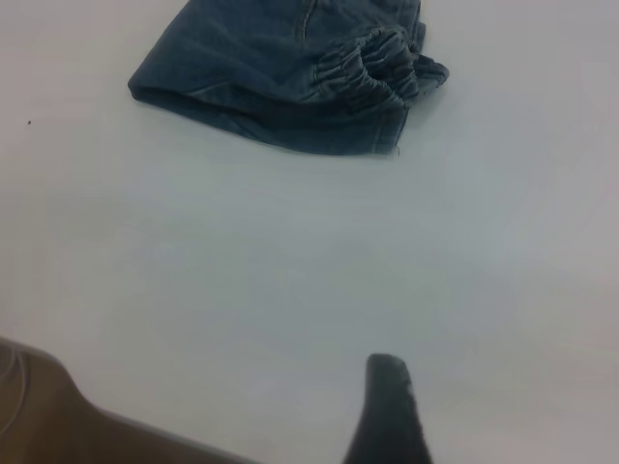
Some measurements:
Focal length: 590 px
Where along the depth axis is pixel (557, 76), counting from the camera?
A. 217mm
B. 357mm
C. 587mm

C

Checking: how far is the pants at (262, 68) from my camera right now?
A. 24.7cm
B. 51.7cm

B

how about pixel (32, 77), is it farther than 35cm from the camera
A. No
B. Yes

B

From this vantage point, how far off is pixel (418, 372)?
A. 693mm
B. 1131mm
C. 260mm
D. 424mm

D

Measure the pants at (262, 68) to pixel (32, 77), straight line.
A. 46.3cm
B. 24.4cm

B

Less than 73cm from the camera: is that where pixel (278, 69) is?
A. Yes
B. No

A

